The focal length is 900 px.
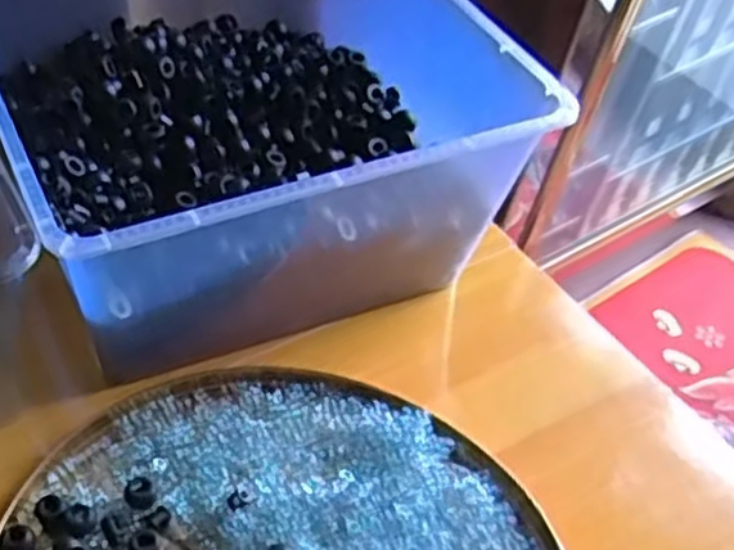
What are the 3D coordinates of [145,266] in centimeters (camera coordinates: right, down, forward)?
(-12.0, -0.5, 47.7)

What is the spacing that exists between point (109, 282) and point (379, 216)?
0.525 feet

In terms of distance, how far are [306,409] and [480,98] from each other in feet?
0.728

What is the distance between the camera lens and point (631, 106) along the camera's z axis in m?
1.048

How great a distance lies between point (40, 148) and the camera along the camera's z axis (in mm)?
548

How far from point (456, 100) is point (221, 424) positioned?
10.24 inches

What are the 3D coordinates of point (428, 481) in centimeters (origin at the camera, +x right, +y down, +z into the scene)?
(3.1, 11.2, 49.4)

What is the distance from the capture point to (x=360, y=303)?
1.938ft

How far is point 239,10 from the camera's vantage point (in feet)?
2.449

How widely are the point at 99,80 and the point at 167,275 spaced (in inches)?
6.60

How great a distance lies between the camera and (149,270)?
478 mm

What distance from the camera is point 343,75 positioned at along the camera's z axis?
0.662 m

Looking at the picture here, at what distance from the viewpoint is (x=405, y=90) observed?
650 millimetres

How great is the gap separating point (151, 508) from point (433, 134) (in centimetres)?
31.2

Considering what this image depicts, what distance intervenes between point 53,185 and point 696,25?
29.62 inches

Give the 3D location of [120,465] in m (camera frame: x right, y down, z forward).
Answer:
(-0.137, 0.106, 0.477)

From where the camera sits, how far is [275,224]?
491mm

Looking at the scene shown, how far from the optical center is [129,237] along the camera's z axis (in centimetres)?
41.8
